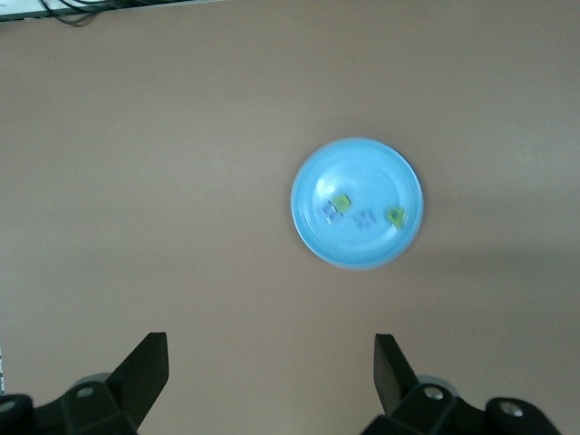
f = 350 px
The width of the blue plate at 357,197 is 205 millimeters.
The range from the camera to the blue plate at 357,197 is 561 millimeters.
